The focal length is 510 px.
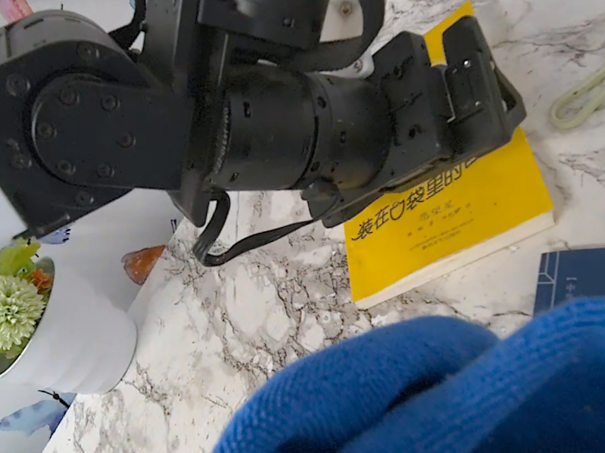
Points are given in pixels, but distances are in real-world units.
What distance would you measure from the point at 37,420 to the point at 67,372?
21.3cm

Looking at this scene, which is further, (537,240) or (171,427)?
(171,427)

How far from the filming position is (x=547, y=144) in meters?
0.36

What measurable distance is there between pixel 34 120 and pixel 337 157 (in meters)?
0.13

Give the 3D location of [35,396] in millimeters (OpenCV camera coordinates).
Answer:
(-355, 211, 634)

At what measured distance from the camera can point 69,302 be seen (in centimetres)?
49.2

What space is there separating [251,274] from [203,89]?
318 millimetres

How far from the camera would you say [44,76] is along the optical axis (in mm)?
161

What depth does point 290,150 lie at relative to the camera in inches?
8.58

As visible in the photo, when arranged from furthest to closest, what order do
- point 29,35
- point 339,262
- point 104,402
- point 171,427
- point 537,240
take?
1. point 104,402
2. point 171,427
3. point 339,262
4. point 537,240
5. point 29,35

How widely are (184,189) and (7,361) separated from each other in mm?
391

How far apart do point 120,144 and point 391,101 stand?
0.14 metres

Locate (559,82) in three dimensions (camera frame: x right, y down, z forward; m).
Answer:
(0.178, -0.091, 0.380)

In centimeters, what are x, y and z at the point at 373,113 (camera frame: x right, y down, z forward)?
(3.2, -4.8, 24.6)

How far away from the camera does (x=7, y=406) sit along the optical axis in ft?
2.02

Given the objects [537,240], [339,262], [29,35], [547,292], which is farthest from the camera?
[339,262]

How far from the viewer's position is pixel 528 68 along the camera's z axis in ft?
1.32

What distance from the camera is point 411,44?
250 millimetres

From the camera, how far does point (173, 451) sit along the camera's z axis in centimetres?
44.0

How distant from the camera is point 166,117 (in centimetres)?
17.9

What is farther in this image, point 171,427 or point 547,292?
point 171,427

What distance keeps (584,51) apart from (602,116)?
0.194 feet
